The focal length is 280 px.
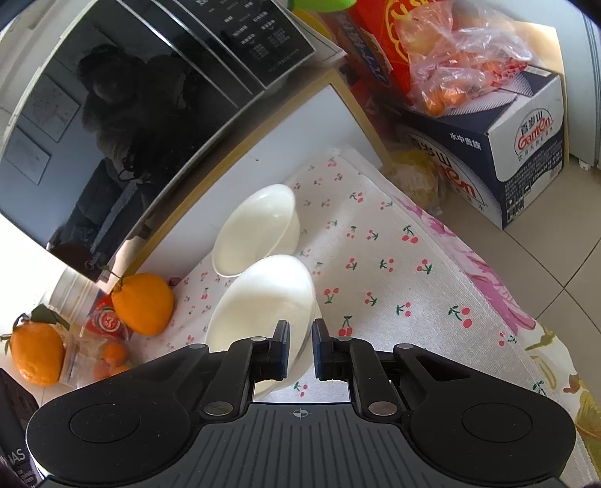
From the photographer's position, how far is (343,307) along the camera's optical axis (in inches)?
8.60

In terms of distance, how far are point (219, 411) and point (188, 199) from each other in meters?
0.364

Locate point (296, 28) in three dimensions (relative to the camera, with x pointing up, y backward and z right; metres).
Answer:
(0.250, -0.229, -0.005)

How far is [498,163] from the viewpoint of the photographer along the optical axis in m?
0.331

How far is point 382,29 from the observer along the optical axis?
0.327 meters

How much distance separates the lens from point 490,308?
142 mm

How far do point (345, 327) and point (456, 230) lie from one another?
432 millimetres

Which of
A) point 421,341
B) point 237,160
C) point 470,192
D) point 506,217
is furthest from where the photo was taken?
point 470,192

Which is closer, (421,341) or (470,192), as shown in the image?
(421,341)

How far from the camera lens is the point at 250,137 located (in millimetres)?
342

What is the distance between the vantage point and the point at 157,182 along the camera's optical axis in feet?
0.980

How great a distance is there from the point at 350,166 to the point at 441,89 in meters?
0.226

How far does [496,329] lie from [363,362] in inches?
4.41

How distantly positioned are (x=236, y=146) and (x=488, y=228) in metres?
0.482

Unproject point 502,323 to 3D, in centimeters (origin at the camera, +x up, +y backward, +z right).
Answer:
(-3.8, -13.3, 11.9)

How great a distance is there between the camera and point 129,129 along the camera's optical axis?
250 mm

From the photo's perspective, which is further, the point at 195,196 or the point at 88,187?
the point at 195,196

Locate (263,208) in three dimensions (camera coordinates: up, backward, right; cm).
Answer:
(5.8, -31.3, -4.4)

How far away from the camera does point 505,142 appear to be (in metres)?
0.309

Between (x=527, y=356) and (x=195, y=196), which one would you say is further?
(x=195, y=196)

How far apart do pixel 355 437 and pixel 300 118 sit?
0.370m

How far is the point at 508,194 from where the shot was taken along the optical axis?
380 millimetres

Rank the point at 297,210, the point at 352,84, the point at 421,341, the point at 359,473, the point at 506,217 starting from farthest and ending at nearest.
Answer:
the point at 352,84, the point at 506,217, the point at 297,210, the point at 421,341, the point at 359,473
